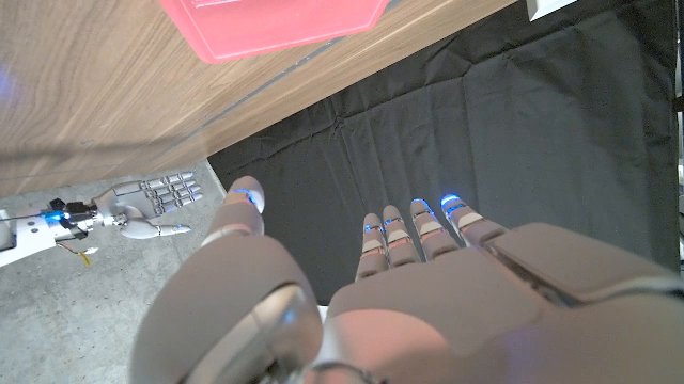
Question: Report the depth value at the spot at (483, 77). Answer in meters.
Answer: About 0.617 m

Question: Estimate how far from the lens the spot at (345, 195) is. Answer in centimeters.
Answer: About 94.2 cm

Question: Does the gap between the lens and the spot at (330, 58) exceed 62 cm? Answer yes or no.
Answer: No

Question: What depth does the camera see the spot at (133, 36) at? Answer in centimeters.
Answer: About 26.1 cm

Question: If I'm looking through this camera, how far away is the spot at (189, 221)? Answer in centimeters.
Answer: About 110.3 cm

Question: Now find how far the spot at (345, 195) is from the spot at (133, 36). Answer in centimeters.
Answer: About 73.6 cm

